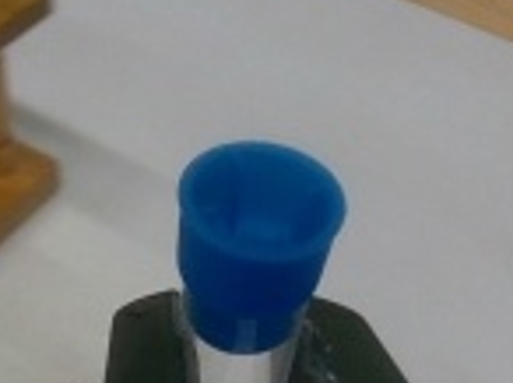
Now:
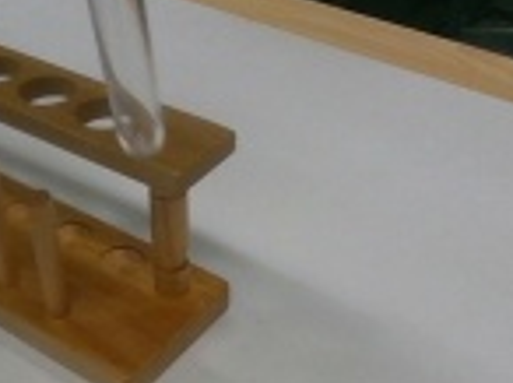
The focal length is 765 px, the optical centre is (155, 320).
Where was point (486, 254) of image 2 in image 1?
[323, 135]
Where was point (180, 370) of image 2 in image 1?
[7, 254]
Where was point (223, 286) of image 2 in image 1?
[51, 164]
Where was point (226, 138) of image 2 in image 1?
out of view
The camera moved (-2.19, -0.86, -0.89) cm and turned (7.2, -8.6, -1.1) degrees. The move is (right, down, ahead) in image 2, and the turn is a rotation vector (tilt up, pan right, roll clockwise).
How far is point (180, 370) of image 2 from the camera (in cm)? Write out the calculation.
In image 1: (7, 254)
Lens distortion: small
With the camera's turn undone = (7, 254) rotated by (-7.2, 8.6, 1.1) degrees = (124, 349)
Shift in x = 124 - 180 = -56 px
Pixels from centre = 124 - 155 = -31 px
Depth = (focal length · move right - pixels from centre · move ahead) / shift = (765 · (-2.19) - (-31) · (-0.89)) / (-56) = (-1675.35 - 27.59) / (-56) = -1702.94 / (-56) = 30.4 cm
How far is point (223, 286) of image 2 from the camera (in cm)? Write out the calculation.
In image 1: (51, 164)
Lens distortion: small
With the camera's turn undone = (51, 164) rotated by (-7.2, 8.6, 1.1) degrees = (169, 262)
Shift in x = 169 - 223 = -54 px
Pixels from centre = 169 - 155 = 14 px
Depth = (focal length · move right - pixels from centre · move ahead) / shift = (765 · (-2.19) - 14 · (-0.89)) / (-54) = (-1675.35 - (-12.46)) / (-54) = -1662.89 / (-54) = 30.8 cm
